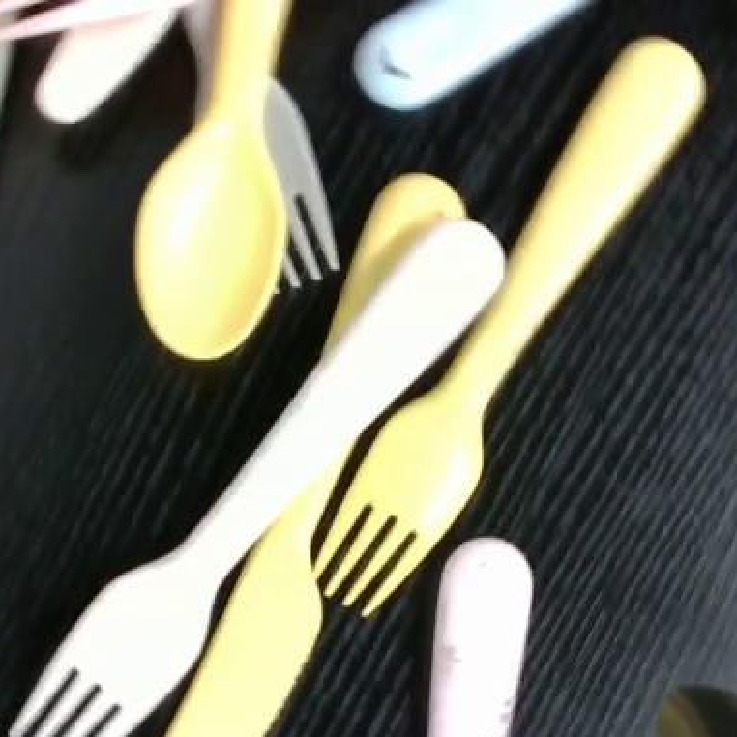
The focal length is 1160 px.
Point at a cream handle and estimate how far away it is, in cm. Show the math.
Pixel: (637, 117)
Edges: (458, 394), (682, 48)
Span in the image = sqrt((682 - 458)^2 + (394 - 48)^2) = 412 px
Actual span ≈ 10.1 cm
Distance from the camera = focal length * actual span / span in the image = 1160 * 10.1 / 412 = 28.4 cm
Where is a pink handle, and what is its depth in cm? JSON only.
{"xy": [488, 579], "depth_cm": 27.4}
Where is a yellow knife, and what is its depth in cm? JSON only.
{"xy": [267, 629], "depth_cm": 27.3}
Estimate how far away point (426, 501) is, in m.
0.27
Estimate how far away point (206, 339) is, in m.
0.26
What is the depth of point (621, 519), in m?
0.28
